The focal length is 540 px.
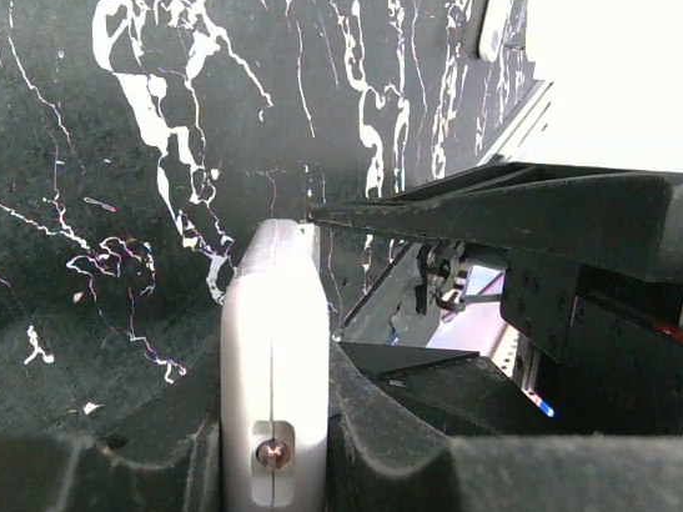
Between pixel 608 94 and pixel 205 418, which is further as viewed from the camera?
pixel 608 94

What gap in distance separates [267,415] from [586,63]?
2.306ft

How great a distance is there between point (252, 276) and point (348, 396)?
2.8cm

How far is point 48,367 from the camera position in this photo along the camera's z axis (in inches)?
6.36

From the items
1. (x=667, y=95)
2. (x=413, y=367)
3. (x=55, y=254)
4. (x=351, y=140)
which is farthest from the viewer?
(x=667, y=95)

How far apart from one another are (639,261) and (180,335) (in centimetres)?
16.1

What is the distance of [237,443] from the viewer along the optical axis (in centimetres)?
8.3

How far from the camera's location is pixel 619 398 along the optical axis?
0.148m

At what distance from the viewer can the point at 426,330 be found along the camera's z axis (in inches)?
20.07

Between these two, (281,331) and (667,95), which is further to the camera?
(667,95)

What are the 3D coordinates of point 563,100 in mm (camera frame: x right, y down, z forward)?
(275, -194, 709)

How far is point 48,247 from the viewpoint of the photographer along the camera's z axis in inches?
6.01

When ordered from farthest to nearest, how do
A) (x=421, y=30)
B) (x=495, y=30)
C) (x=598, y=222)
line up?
(x=495, y=30) → (x=421, y=30) → (x=598, y=222)

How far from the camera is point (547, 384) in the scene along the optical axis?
0.193 m

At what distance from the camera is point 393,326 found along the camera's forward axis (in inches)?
17.15

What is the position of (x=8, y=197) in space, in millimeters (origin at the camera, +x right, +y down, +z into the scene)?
(-91, -16, 139)

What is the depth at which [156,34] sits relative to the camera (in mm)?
170

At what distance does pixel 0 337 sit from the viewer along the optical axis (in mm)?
145

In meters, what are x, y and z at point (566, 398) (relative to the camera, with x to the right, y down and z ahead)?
(0.068, 0.044, 0.170)

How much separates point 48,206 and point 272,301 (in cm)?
10.3

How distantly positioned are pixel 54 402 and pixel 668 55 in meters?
0.689

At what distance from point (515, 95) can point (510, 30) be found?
12.1 cm
